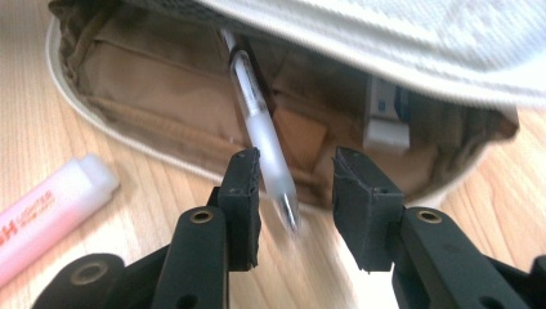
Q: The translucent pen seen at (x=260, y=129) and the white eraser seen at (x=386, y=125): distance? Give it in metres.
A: 0.056 metres
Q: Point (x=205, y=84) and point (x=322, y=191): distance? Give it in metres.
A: 0.083 metres
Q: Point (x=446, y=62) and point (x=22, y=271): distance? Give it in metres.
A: 0.178 metres
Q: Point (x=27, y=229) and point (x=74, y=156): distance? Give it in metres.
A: 0.040 metres
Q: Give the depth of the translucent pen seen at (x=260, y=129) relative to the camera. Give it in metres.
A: 0.126 metres
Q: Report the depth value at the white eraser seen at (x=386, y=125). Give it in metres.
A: 0.124 metres
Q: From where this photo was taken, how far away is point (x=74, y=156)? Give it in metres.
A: 0.143 metres
